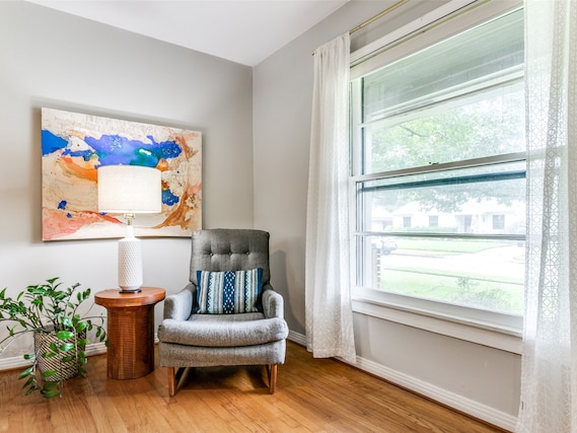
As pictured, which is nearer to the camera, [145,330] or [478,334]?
[478,334]

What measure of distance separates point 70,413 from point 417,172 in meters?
2.40

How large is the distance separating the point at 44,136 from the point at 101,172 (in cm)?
66

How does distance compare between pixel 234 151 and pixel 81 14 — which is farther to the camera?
pixel 234 151

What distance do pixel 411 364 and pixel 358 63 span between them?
80.3 inches

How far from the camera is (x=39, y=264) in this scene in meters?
2.61

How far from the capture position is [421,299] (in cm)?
222

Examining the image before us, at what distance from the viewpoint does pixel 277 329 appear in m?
2.09

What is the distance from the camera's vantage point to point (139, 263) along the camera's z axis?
8.24ft

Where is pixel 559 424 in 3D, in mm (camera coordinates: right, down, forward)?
(1085, 833, 1453)

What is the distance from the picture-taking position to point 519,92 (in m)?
1.80

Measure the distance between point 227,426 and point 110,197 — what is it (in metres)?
1.57

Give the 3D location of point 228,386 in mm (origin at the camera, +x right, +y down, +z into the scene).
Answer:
(-372, 1059, 2228)

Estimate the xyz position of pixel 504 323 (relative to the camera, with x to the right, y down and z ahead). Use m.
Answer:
(1.08, 0.54, 1.81)

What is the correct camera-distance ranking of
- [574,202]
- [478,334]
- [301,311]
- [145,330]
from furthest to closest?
[301,311], [145,330], [478,334], [574,202]

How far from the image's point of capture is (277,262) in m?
3.38

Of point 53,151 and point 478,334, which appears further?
point 53,151

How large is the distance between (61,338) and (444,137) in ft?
8.32

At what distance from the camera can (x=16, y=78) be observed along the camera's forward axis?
2.53 metres

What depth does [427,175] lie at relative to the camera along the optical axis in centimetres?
222

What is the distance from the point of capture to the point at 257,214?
12.0ft

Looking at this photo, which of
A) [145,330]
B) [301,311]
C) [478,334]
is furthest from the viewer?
[301,311]

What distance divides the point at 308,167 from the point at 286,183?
36cm
